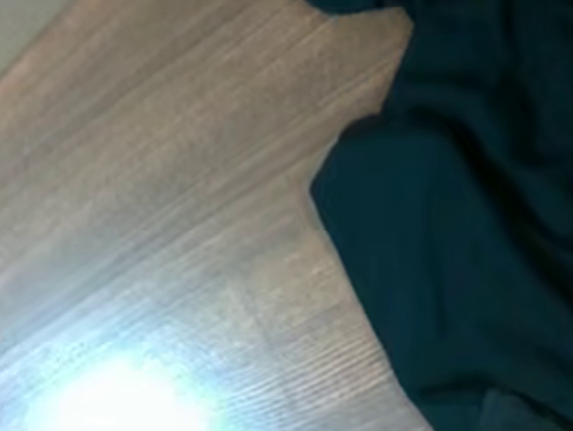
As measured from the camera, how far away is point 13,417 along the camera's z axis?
17.44 inches

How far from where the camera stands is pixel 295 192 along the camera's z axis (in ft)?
1.212

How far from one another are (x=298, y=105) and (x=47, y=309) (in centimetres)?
25.9

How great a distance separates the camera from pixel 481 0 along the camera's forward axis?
302 mm

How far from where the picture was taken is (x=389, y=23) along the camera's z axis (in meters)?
0.358

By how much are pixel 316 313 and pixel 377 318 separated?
0.042 metres

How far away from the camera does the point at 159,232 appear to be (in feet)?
1.335

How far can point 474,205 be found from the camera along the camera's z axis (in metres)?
0.291

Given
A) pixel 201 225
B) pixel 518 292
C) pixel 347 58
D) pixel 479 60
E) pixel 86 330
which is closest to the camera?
pixel 518 292

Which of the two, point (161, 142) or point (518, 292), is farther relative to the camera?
point (161, 142)

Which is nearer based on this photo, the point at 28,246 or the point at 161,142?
the point at 161,142

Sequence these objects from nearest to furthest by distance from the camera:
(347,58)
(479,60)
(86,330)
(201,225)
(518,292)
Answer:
(518,292) → (479,60) → (347,58) → (201,225) → (86,330)

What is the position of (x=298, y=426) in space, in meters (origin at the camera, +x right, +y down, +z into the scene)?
(0.007, 0.129, 0.351)

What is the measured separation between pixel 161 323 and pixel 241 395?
0.255ft

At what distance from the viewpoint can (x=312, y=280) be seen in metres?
0.358

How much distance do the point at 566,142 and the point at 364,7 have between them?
0.460 feet

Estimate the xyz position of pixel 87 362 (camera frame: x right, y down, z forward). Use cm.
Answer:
(-15.2, 11.2, 41.9)

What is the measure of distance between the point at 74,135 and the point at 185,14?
134 millimetres

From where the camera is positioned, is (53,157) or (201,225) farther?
(53,157)

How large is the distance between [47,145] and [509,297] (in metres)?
0.369

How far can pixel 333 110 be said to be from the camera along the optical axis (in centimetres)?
36.5

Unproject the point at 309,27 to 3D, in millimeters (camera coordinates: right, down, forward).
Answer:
(14, -125, 379)

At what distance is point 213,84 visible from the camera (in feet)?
1.321
